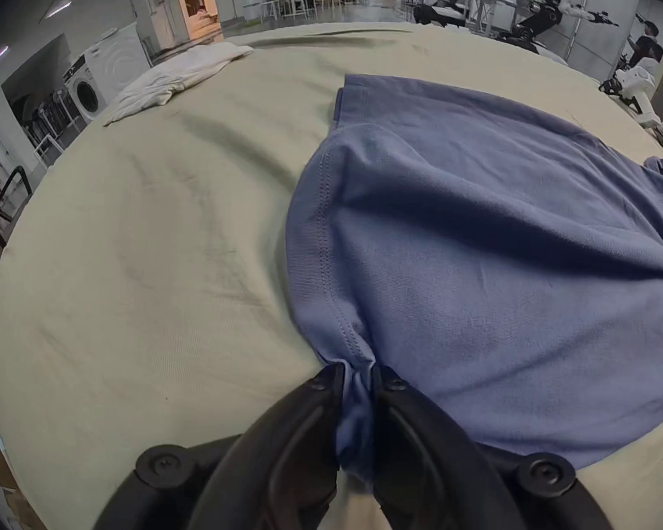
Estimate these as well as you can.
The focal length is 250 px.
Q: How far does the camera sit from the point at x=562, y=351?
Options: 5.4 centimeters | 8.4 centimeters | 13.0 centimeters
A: 8.4 centimeters
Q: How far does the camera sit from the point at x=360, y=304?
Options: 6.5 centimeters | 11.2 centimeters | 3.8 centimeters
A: 11.2 centimeters
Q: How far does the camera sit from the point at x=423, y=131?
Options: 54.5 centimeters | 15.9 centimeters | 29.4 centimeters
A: 15.9 centimeters
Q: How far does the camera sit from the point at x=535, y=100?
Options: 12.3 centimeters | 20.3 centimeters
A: 20.3 centimeters
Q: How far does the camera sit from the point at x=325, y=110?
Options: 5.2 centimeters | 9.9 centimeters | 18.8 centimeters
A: 18.8 centimeters
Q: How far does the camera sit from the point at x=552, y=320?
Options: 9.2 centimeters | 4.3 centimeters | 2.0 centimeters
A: 9.2 centimeters
